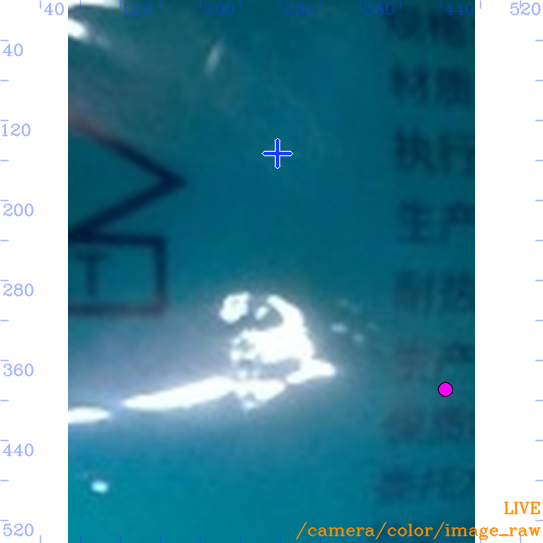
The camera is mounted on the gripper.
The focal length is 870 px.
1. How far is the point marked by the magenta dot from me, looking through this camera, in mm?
50
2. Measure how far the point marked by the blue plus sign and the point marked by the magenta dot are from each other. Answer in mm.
16
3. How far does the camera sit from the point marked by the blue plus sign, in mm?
50
